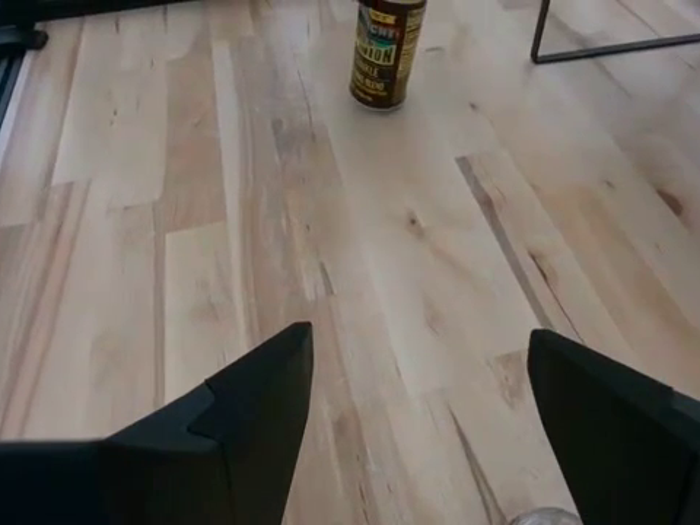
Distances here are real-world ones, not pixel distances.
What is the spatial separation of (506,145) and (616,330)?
0.566 ft

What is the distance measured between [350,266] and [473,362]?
3.97 inches

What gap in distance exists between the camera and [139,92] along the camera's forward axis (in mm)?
448

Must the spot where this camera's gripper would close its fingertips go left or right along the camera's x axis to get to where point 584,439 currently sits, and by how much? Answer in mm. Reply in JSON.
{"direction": "right", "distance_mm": 24}

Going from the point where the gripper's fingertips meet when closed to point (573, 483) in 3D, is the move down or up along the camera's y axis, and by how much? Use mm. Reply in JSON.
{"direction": "down", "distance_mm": 21}

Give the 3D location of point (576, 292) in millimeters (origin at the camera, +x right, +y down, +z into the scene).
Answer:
(144, 19, 290)

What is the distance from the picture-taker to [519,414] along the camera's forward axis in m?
0.248

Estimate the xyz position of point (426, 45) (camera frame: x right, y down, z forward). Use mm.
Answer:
(77, -215, 466)

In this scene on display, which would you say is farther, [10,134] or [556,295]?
[10,134]

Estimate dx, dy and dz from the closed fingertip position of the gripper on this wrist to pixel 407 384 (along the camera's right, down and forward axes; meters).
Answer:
(0.015, 0.049, 0.156)

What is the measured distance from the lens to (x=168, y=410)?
67 millimetres

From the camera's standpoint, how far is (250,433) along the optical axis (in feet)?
0.222

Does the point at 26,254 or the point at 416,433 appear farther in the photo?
the point at 26,254

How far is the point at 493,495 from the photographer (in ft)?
0.744

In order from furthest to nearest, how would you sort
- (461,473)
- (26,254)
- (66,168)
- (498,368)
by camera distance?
(66,168) → (26,254) → (498,368) → (461,473)

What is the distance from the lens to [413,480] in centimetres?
23.4

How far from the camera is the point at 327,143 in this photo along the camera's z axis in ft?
1.277

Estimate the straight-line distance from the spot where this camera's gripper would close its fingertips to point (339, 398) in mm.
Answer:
166

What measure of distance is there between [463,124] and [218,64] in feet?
0.808

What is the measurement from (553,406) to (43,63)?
0.572m

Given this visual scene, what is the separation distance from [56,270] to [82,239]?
0.091 feet

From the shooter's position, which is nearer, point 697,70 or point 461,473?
point 461,473

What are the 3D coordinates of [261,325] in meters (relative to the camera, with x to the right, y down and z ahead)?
(-0.053, 0.039, 0.293)

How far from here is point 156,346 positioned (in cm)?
29.1

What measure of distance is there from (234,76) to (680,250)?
40.1 centimetres

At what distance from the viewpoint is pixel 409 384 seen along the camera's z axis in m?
0.264

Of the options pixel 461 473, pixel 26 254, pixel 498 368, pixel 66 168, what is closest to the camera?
pixel 461 473
